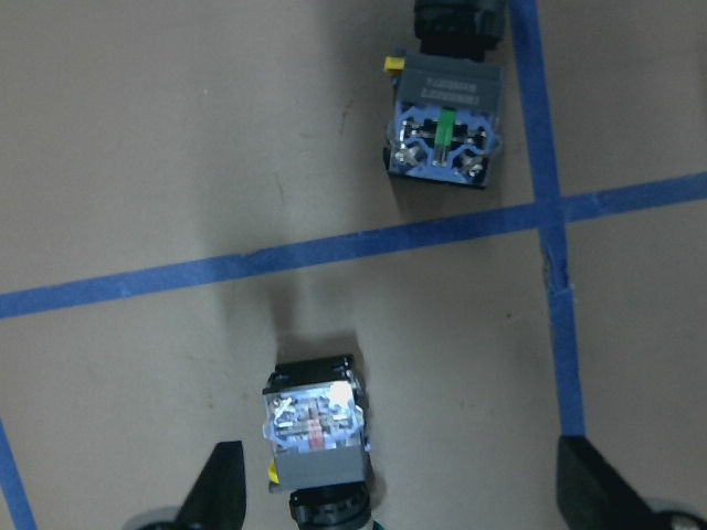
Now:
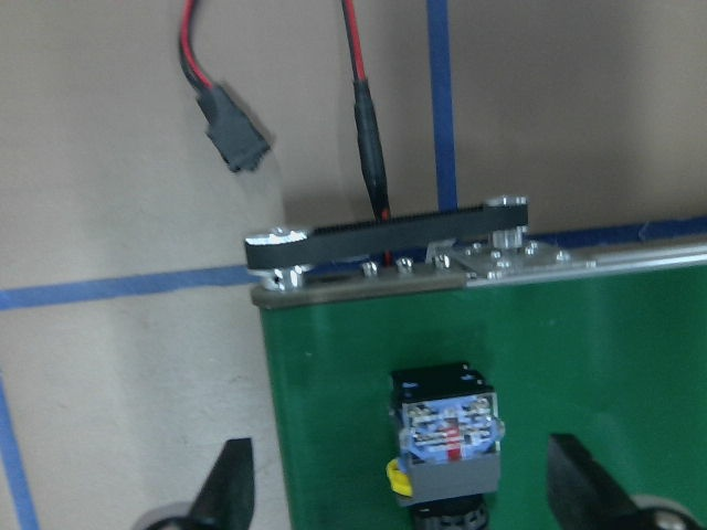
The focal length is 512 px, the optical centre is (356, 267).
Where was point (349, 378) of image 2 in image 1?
out of view
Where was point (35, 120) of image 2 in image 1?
out of view
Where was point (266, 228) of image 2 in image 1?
out of view
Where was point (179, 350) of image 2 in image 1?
out of view
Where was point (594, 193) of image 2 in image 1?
out of view
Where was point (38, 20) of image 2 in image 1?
out of view
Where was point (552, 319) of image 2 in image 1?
out of view
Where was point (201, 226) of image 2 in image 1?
out of view
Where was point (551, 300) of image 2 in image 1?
out of view
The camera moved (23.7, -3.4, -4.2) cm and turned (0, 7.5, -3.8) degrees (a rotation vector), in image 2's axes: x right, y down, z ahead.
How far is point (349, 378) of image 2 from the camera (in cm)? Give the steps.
Match in image 1: out of view, so can't triangulate
Estimated depth: about 19.9 cm
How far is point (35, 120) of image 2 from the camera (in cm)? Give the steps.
Match in image 1: out of view, so can't triangulate
Estimated depth: about 23.4 cm
